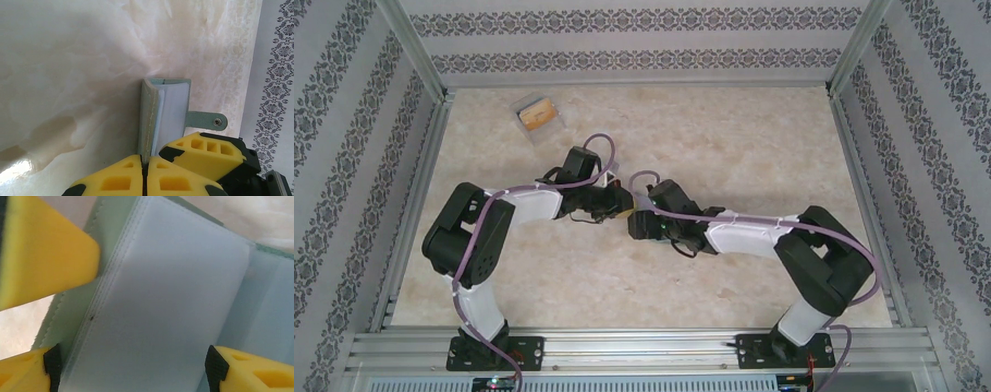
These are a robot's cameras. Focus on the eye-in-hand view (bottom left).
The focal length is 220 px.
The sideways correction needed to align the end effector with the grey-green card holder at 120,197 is 0.5 cm left.
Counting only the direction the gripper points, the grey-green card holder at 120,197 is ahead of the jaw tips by 2.5 cm.
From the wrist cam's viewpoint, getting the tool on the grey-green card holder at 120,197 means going up.
